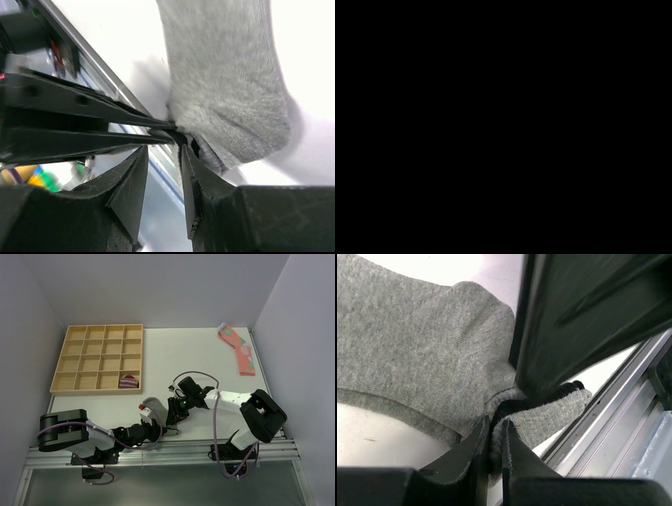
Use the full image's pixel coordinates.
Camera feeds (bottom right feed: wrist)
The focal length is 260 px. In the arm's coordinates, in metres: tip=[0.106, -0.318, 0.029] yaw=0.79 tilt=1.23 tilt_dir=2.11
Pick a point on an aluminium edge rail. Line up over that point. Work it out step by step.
Aluminium edge rail: at (609, 412)
Spot straight below the gripper: (480, 428)
Error right in the picture ≈ 0.130 m
Error up in the picture ≈ 0.026 m
Picture right, in the arm's axes = (cos(yaw), sin(yaw)) = (cos(0.79), sin(0.79)) = (0.704, 0.710)
Picture up, in the arm's axes = (-sin(yaw), cos(yaw)) = (-0.710, 0.704)
Move = error right × picture right + error up × picture up = 0.130 × (0.704, 0.710) + 0.026 × (-0.710, 0.704) = (0.073, 0.111) m
New position = tip + move = (0.106, -0.318) + (0.073, 0.111) = (0.179, -0.207) m
Length of the move = √(0.073² + 0.111²) = 0.133 m
Lined up already (within 0.02 m)? 0.133 ≥ 0.02, so no
